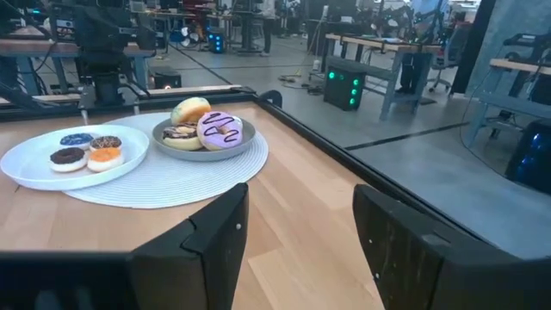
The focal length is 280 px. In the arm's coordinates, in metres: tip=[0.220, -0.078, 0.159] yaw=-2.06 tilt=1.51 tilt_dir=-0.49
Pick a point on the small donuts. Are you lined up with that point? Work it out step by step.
Small donuts: at (105, 157)
Going straight down, the gripper lands: below the picture
Gap right in the picture: about -0.262 m
Gap up in the picture: about 0.291 m
Picture right, in the arm's axes = (cos(yaw), sin(yaw)) = (cos(-2.06), sin(-2.06)) = (-0.470, -0.883)
Picture up, in the arm's axes = (-sin(yaw), cos(yaw)) = (0.883, -0.470)
Move = gap right * picture right + gap up * picture up = -0.262 * (-0.470, -0.883) + 0.291 * (0.883, -0.470) = (0.380, 0.095) m
Target = tip + move = (0.220, -0.078) + (0.380, 0.095) = (0.600, 0.017) m
Distance to move = sqrt(0.380^2 + 0.095^2) = 0.392 m
Lined up (within 0.02 m)? 0.392 >= 0.02, so no
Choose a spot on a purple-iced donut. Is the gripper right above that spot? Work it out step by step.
Purple-iced donut: at (222, 129)
Going straight down, the gripper lands: below the picture
Gap right in the picture: about -0.099 m
Gap up in the picture: about 0.382 m
Picture right, in the arm's axes = (cos(yaw), sin(yaw)) = (cos(-2.06), sin(-2.06)) = (-0.470, -0.883)
Picture up, in the arm's axes = (-sin(yaw), cos(yaw)) = (0.883, -0.470)
Move = gap right * picture right + gap up * picture up = -0.099 * (-0.470, -0.883) + 0.382 * (0.883, -0.470) = (0.384, -0.092) m
Target = tip + move = (0.220, -0.078) + (0.384, -0.092) = (0.604, -0.170) m
Distance to move = sqrt(0.384^2 + (-0.092)^2) = 0.395 m
Lined up (within 0.02 m)? 0.395 >= 0.02, so no
